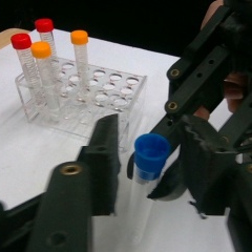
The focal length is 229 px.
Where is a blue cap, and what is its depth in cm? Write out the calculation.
Location: (150, 153)
Opposite edges: (149, 181), (154, 133)
Span in the image = √((154 - 149)² + (181 - 133)²) = 48 px
True span ≈ 2.3 cm
Distance = focal length · true span / span in the image = 229 · 2.3 / 48 = 11.0 cm
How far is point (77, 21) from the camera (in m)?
1.080
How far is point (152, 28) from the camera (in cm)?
91.5
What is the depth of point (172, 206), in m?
0.255
